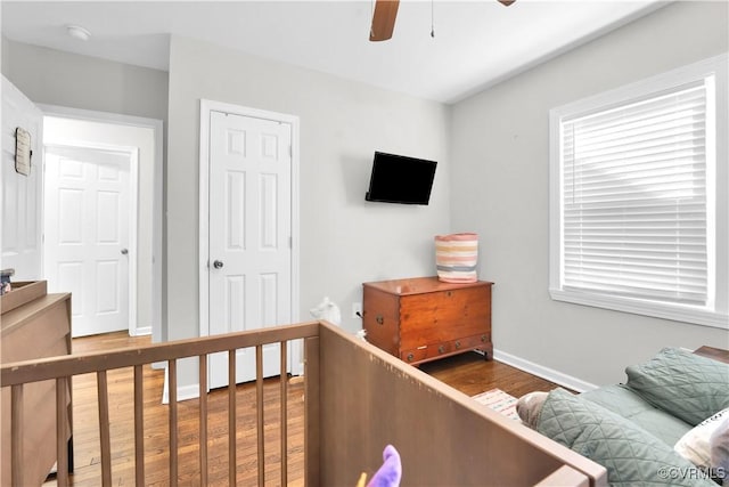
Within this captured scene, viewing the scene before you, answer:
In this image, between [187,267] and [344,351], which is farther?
[187,267]

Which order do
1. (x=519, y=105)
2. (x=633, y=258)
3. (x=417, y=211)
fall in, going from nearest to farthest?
(x=633, y=258)
(x=519, y=105)
(x=417, y=211)

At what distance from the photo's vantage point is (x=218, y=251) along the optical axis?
8.25 ft

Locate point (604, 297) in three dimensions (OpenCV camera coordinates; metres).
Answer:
(1.70, 0.38, 2.39)

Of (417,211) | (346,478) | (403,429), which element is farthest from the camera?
(417,211)

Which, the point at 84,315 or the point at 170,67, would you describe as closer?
the point at 170,67

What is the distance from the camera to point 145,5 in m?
2.05

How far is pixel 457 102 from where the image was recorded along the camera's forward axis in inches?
140

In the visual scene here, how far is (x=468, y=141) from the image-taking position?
11.2 ft

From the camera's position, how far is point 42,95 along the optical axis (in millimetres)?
2441

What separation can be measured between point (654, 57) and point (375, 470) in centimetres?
281

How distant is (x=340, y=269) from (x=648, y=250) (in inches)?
87.9

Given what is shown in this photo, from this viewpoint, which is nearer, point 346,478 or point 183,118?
point 346,478

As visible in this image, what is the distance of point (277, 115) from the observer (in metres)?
2.73

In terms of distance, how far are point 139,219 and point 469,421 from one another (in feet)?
13.7

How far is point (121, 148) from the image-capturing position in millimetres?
3695

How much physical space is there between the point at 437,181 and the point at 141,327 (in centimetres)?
368

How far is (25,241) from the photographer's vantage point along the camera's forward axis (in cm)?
224

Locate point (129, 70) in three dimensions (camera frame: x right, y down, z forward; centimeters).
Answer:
(-190, -140, 273)

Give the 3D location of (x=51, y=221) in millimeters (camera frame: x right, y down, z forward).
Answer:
(-3328, -230, 3600)

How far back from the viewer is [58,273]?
3646 millimetres

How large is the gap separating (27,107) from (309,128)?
185cm

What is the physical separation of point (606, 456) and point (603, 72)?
8.51ft
